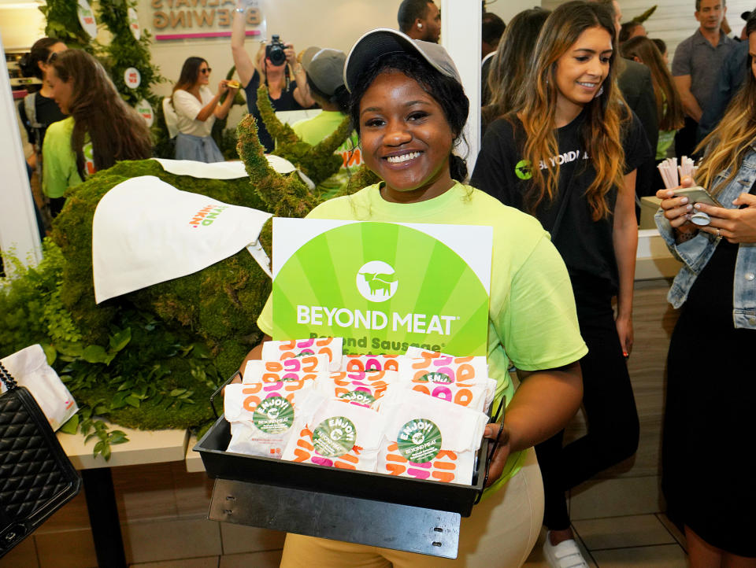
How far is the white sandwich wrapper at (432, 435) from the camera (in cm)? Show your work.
Endpoints: (378, 410), (483, 438)
Actual size ≈ 14.5 cm
Size in the image = √((483 − 378)² + (438 − 410)²) = 109 px
Focal length ≈ 610 px
Depth = focal length × actual size ÷ size in the image = 610 × 14.5 ÷ 109 = 81.1 cm
